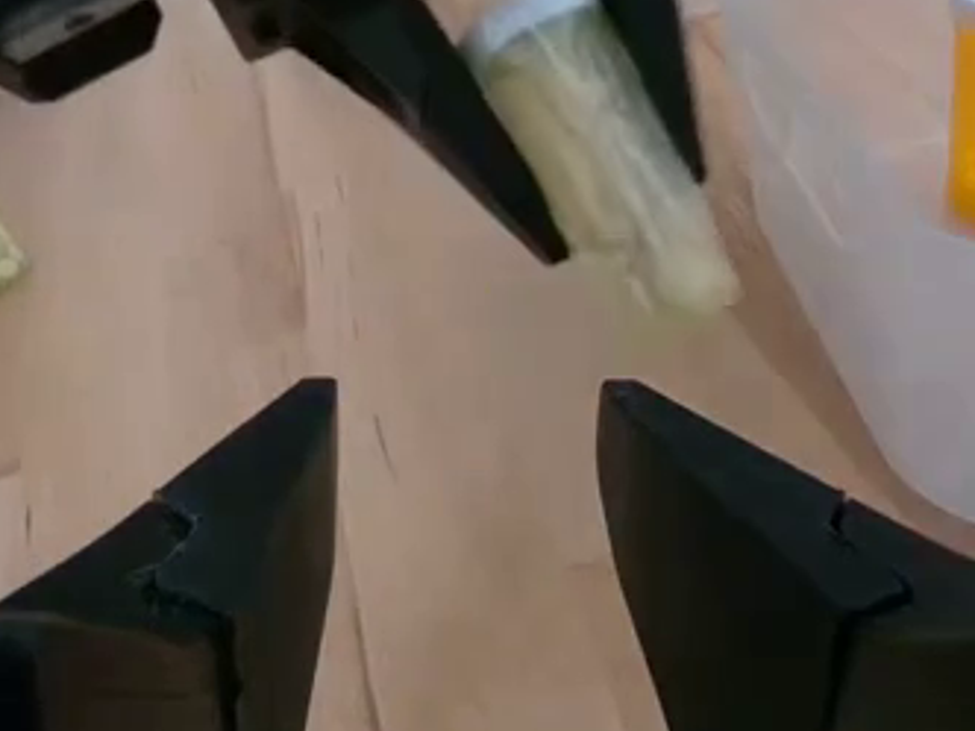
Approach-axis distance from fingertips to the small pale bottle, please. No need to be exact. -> 6 centimetres.
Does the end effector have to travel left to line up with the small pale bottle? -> Nope.
